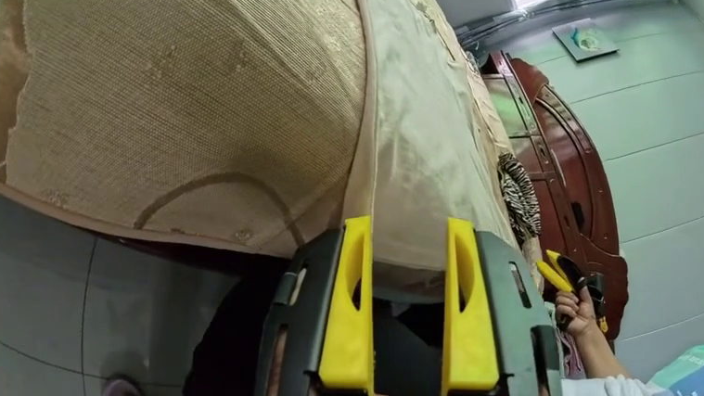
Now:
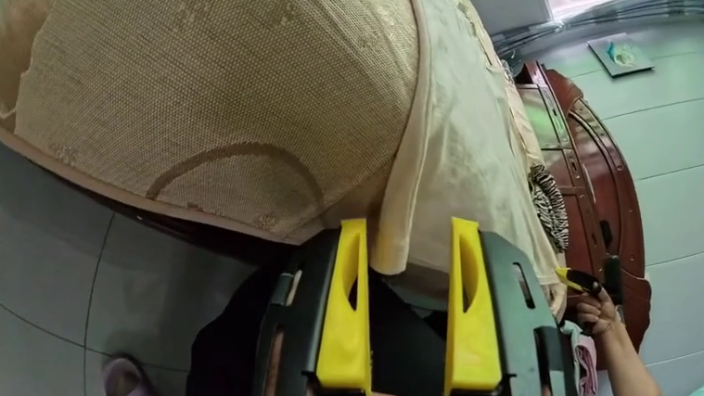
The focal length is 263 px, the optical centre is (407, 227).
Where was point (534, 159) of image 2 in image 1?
[502, 148]
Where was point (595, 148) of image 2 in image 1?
[562, 133]
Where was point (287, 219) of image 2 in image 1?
[259, 233]
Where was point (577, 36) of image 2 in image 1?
[541, 24]
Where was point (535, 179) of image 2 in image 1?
[504, 167]
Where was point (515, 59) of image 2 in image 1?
[479, 50]
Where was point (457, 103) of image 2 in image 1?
[409, 111]
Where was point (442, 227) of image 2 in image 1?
[401, 228]
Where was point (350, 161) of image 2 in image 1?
[309, 180]
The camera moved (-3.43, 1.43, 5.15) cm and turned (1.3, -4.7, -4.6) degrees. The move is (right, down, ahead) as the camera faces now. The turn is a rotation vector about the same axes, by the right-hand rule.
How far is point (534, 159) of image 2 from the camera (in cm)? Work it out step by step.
In image 1: (502, 148)
Lens distortion: too large to triangulate
Depth by eye ≈ 246.2 cm
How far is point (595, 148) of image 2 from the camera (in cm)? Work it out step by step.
In image 1: (562, 133)
Lens distortion: too large to triangulate
Depth by eye ≈ 283.4 cm
